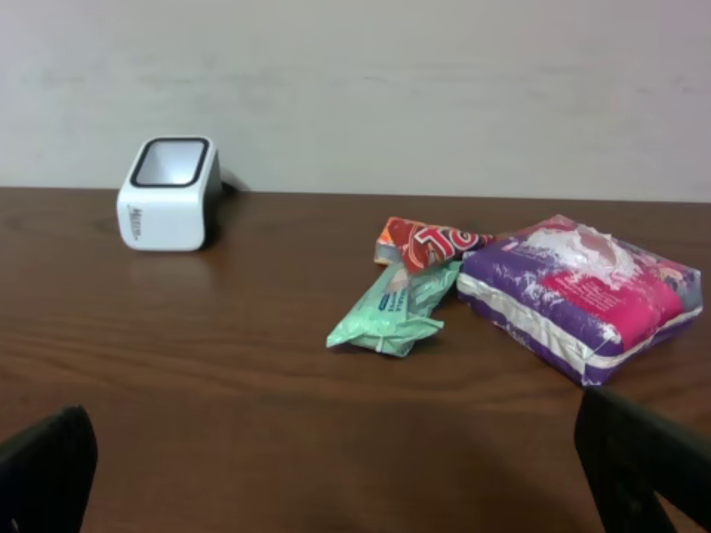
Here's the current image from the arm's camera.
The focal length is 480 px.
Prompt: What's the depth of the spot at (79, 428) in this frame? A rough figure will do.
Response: about 9 centimeters

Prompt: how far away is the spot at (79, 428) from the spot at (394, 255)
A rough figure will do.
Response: about 38 centimeters

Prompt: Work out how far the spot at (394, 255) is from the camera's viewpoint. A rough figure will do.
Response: about 46 centimeters

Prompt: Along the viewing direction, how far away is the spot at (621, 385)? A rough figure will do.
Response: about 34 centimeters

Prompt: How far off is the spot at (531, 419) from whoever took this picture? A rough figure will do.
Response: about 32 centimeters

